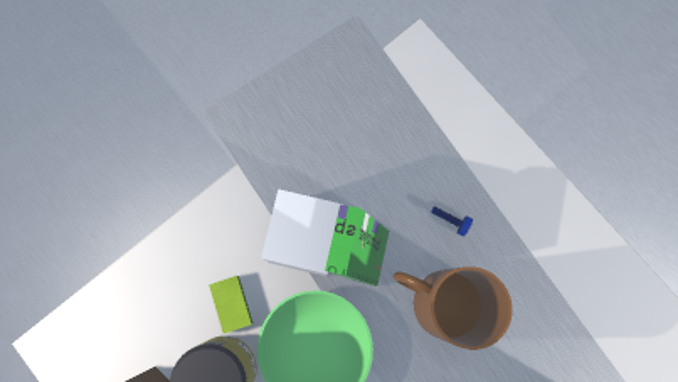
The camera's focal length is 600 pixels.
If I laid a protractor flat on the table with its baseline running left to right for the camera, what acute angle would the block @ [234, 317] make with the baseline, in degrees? 71
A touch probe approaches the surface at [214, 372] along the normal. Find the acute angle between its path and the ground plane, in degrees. 90
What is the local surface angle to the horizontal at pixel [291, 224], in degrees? 0
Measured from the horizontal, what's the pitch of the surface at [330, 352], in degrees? 0
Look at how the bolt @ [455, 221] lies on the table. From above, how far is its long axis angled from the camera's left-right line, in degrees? 28
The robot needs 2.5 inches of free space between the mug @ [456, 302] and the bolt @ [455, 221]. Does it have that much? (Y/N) N
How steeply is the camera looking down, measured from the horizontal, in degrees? 81
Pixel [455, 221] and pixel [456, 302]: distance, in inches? 3.6
